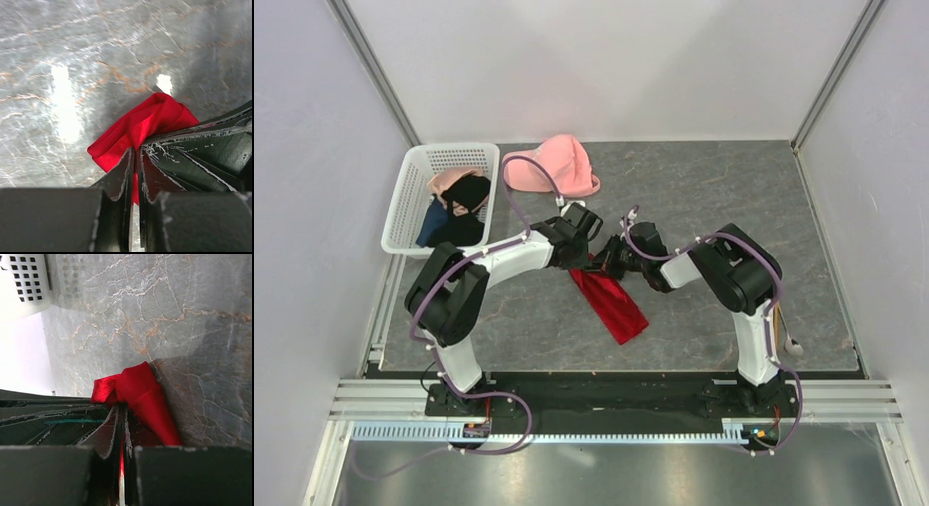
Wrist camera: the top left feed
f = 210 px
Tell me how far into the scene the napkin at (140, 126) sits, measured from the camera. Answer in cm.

about 13.9 centimeters

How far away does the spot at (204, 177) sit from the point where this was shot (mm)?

about 131 millimeters

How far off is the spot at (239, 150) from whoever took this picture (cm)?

about 11.9 centimeters

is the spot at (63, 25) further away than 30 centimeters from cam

no

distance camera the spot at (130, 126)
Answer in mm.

about 144 millimeters

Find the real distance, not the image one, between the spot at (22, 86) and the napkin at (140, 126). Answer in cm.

about 9.0 centimeters

